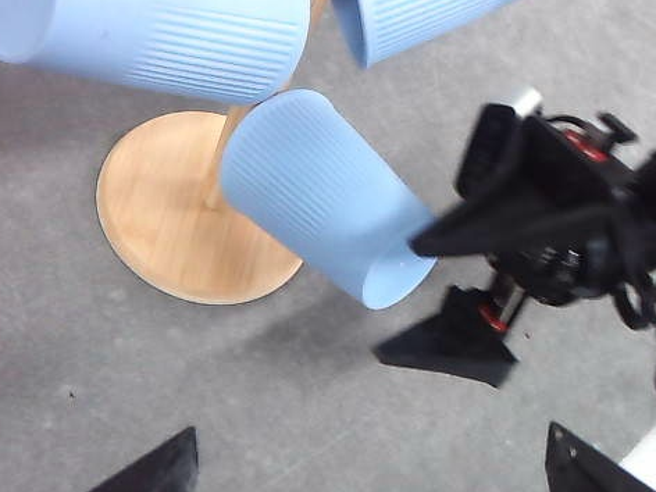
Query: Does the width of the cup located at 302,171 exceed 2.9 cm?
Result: yep
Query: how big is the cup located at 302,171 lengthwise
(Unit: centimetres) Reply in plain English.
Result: The span of the cup located at 302,171 along its longest direction is 12.0 cm.
